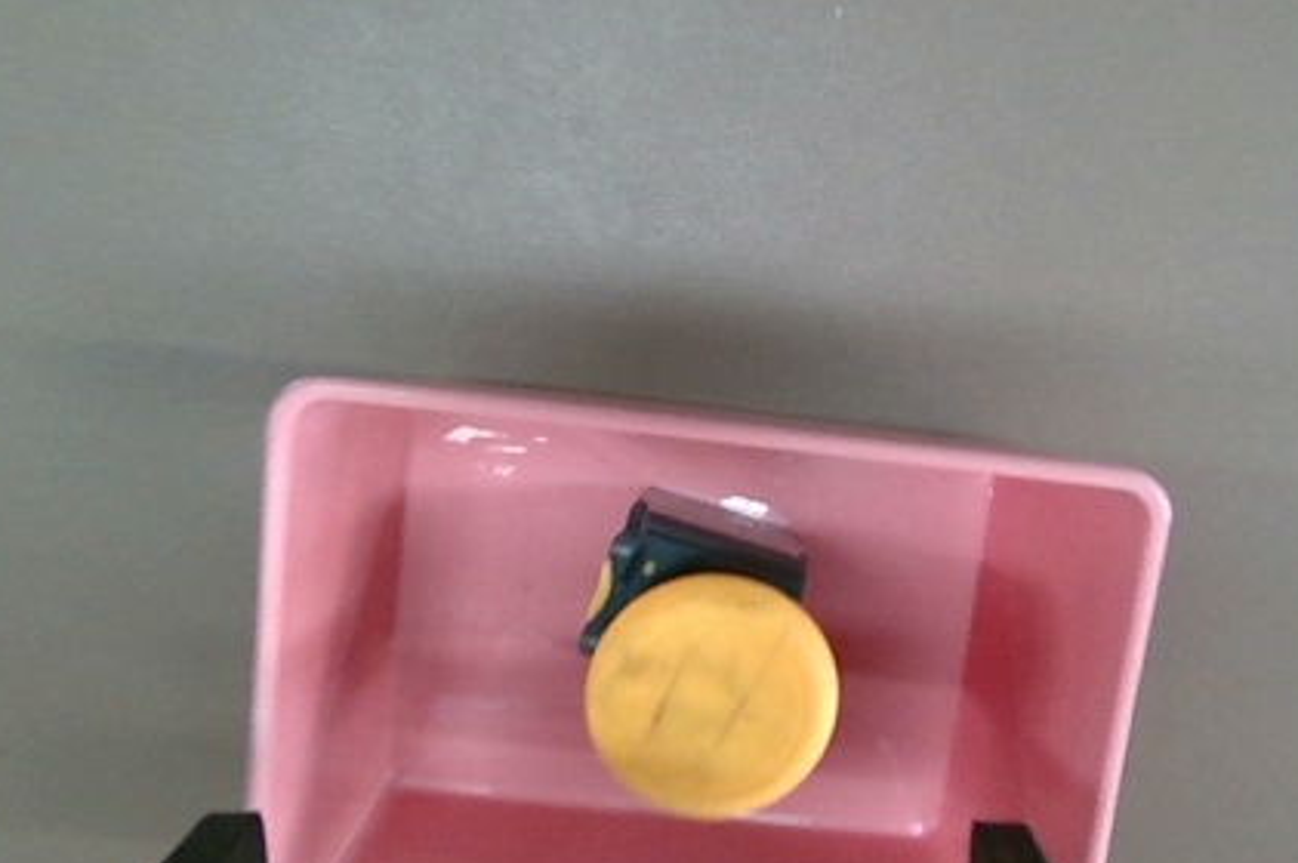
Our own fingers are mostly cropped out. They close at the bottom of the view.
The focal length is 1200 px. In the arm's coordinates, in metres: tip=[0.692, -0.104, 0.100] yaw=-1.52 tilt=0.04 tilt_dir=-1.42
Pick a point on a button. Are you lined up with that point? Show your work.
Button: pixel (707, 691)
Going straight down, the gripper lands at: (630, 789)
Offset right in the picture ≈ 0.012 m
Offset up in the picture ≈ 0.016 m
Picture right, in the arm's axes = (cos(yaw), sin(yaw)) = (cos(-1.52), sin(-1.52)) = (0.051, -0.999)
Picture up, in the arm's axes = (-sin(yaw), cos(yaw)) = (0.999, 0.051)
Move = offset right * picture right + offset up * picture up = 0.012 * (0.051, -0.999) + 0.016 * (0.999, 0.051) = (0.017, -0.011) m
New position = tip + move = (0.692, -0.104) + (0.017, -0.011) = (0.709, -0.115) m
Distance to move = sqrt(0.017^2 + (-0.011)^2) = 0.02025 m
Lined up (within 0.02 m)? 0.02025 >= 0.02, so no
